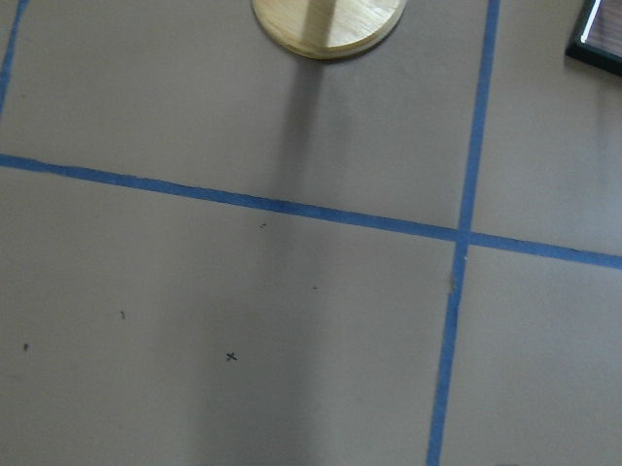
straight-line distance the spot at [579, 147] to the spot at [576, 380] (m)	0.185
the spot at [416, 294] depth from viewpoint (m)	0.356
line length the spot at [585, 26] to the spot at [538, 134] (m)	0.097
